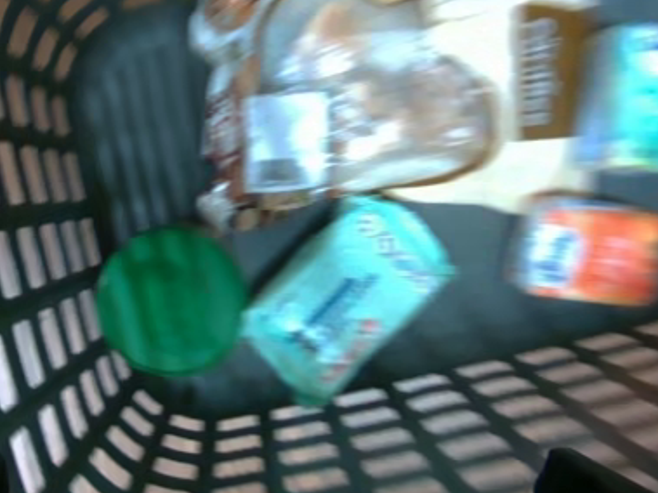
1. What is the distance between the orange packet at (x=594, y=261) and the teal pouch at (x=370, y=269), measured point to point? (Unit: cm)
12.5 centimeters
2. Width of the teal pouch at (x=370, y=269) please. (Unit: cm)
7.0 centimeters
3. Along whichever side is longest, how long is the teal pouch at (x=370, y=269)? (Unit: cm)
11.5 centimeters
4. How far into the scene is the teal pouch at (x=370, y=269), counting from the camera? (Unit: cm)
30.6 centimeters
